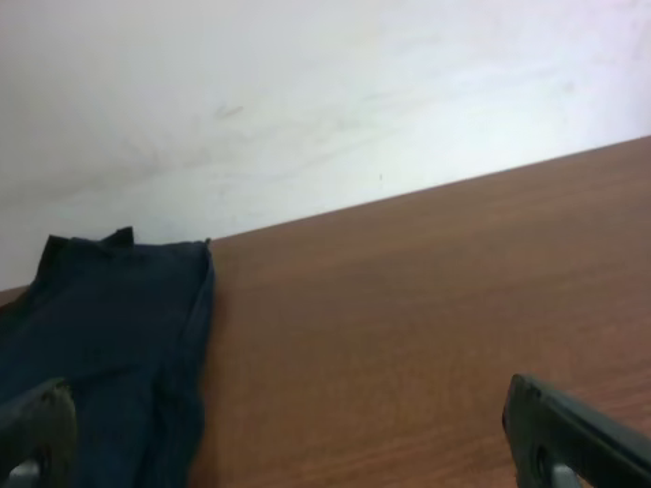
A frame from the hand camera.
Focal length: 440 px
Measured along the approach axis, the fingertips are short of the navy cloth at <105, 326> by 10.1 inches.
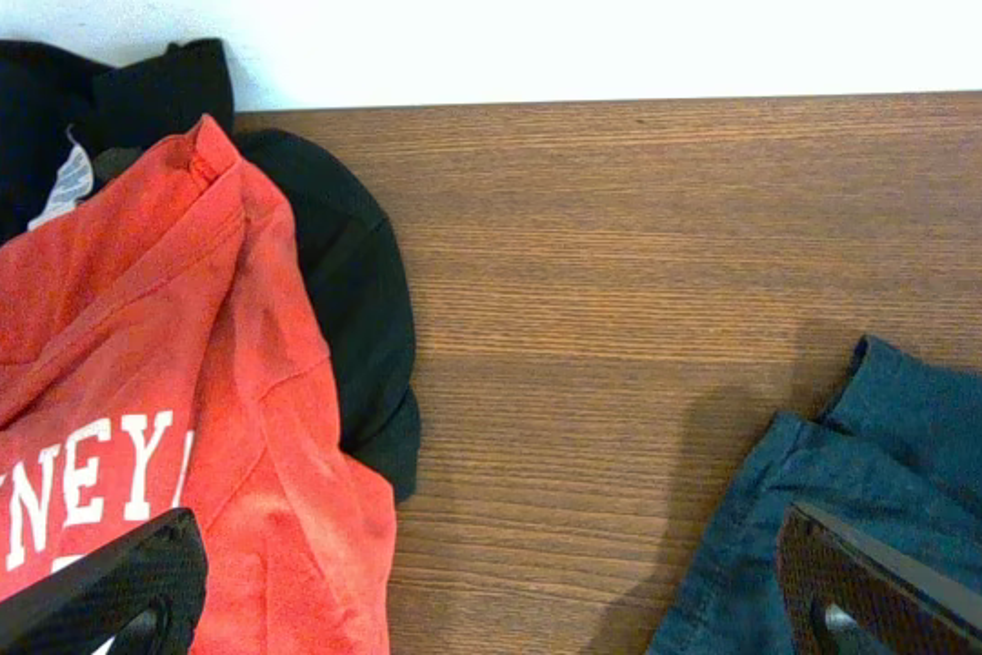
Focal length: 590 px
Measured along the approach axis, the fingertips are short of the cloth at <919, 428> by 5.1 inches.
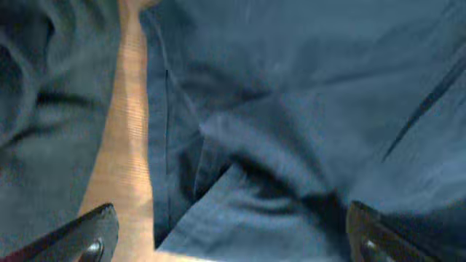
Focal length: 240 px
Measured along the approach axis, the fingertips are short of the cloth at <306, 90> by 5.1 inches.
